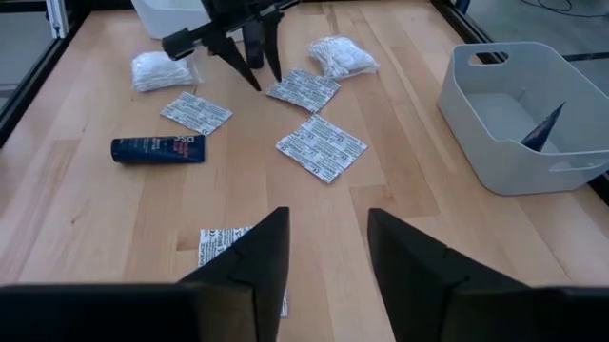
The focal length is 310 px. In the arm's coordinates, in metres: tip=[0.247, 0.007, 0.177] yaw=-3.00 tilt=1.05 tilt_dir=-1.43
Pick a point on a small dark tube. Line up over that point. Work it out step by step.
Small dark tube: pixel (178, 148)
Going straight down, the gripper lands at: (314, 339)
Offset right in the image: about -0.161 m
Offset up in the image: about 0.203 m
Image right, in the arm's axes = (cos(yaw), sin(yaw)) = (cos(-3.00), sin(-3.00)) = (-0.990, -0.141)
Image up, in the arm's axes = (-sin(yaw), cos(yaw)) = (0.141, -0.990)
Move = offset right * image right + offset up * image up = -0.161 * (-0.990, -0.141) + 0.203 * (0.141, -0.990) = (0.188, -0.178) m
Goal = tip + move = (0.247, 0.007) + (0.188, -0.178) = (0.435, -0.171) m
Length of the move = sqrt(0.188^2 + (-0.178)^2) = 0.259 m
Lined up before the move (within 0.02 m)? 0.259 >= 0.02, so no
